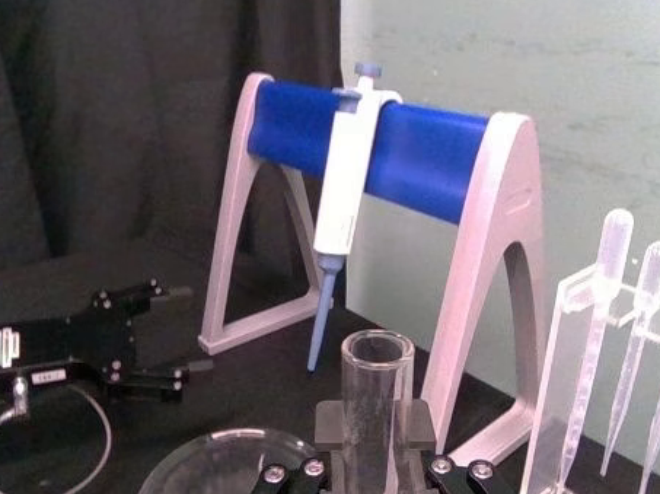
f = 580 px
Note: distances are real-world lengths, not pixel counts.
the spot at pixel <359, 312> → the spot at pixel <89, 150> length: 58.6 cm
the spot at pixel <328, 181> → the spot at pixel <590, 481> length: 30.4 cm
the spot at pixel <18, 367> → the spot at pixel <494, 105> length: 65.3 cm
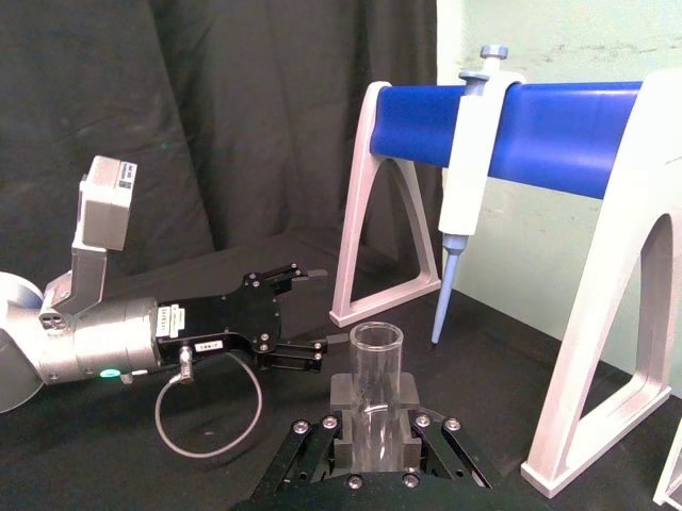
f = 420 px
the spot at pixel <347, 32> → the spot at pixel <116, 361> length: 65.6 cm
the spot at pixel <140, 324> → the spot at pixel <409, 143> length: 28.5 cm
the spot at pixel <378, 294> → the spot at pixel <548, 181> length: 30.9 cm
